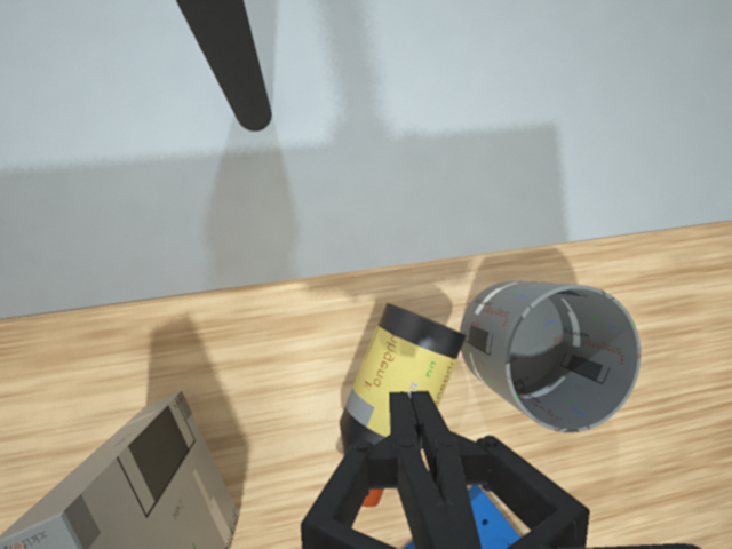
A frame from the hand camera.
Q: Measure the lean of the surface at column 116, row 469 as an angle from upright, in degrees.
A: 0
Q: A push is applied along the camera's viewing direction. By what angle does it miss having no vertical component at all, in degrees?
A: 81
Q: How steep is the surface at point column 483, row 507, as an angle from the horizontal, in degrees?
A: 0
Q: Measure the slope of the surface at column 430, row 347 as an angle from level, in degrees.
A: 1
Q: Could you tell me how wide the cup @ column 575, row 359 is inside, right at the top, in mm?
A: 77
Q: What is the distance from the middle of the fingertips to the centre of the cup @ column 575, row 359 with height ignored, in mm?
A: 100
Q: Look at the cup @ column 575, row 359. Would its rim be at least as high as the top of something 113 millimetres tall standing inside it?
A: no
